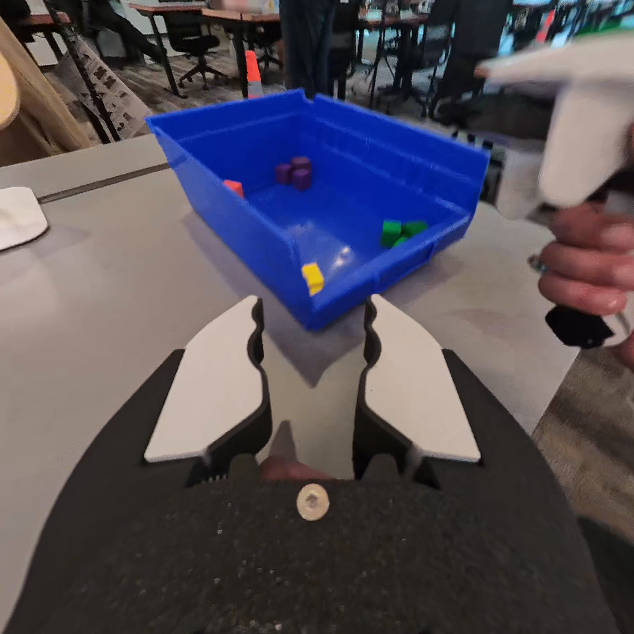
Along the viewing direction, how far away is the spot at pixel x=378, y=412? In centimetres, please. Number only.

7.0

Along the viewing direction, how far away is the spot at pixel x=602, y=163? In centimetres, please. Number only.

11.6

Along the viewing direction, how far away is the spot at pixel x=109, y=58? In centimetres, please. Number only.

432.1

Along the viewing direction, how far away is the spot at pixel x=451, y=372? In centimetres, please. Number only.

8.2

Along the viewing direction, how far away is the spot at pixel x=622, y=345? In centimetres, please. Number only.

15.8

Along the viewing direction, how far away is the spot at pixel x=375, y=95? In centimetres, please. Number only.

334.8

